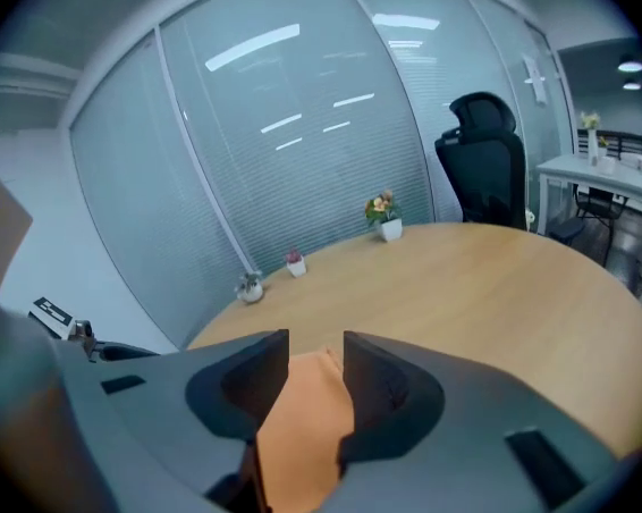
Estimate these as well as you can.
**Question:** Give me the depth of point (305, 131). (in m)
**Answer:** 0.662 m.

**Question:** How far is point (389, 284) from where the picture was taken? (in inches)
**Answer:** 14.3 in.

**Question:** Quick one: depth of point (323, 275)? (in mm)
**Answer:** 500 mm.

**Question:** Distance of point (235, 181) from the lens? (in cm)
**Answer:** 72.7 cm.

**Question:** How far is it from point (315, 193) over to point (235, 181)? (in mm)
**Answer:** 399 mm.

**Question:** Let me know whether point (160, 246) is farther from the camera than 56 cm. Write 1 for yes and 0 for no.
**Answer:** 1

